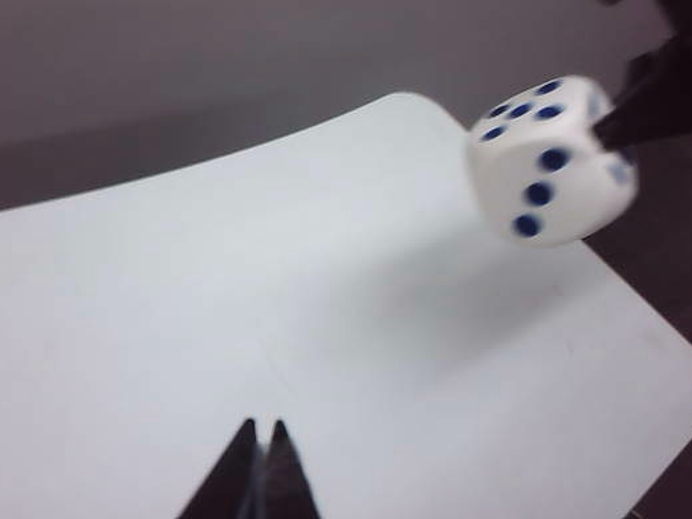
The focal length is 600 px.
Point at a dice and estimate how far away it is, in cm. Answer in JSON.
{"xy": [549, 186], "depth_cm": 37.2}
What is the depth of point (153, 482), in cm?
38.0
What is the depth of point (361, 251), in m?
0.562
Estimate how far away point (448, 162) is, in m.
0.695
